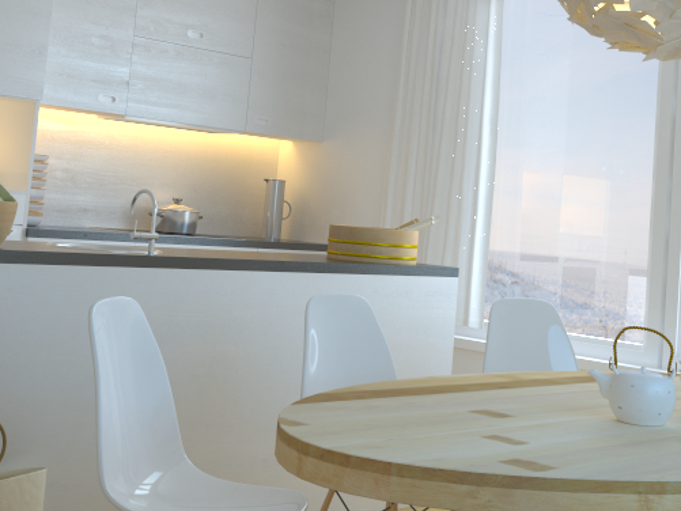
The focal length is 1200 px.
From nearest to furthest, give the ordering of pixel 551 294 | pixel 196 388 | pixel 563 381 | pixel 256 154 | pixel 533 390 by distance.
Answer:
pixel 533 390 → pixel 563 381 → pixel 196 388 → pixel 551 294 → pixel 256 154

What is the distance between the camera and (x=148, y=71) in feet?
20.6

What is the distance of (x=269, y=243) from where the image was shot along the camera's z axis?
264 inches

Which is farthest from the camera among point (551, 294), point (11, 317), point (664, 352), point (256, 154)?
point (256, 154)

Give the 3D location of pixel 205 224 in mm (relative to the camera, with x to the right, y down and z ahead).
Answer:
(-789, -183, 7126)

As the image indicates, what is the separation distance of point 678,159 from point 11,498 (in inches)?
133

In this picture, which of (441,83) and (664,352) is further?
(441,83)

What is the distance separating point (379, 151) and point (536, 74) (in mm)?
1092

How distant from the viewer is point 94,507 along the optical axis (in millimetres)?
3921

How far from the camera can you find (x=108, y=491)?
265 centimetres

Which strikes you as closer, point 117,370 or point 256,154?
point 117,370

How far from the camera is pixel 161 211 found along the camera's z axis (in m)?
6.66

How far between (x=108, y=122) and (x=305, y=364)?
11.5 feet

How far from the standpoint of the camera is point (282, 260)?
4425 millimetres

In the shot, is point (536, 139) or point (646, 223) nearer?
point (646, 223)

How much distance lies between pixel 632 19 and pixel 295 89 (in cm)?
432

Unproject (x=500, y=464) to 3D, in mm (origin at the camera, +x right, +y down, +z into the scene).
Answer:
(280, 359, 2155)

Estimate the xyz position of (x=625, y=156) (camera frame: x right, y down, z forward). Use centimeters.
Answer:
(138, -47, 578)

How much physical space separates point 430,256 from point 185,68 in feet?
5.42

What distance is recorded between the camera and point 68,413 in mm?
3822

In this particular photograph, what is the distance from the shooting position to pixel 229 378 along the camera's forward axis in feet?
13.9

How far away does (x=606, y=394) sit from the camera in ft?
9.02

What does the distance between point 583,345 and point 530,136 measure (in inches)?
43.4
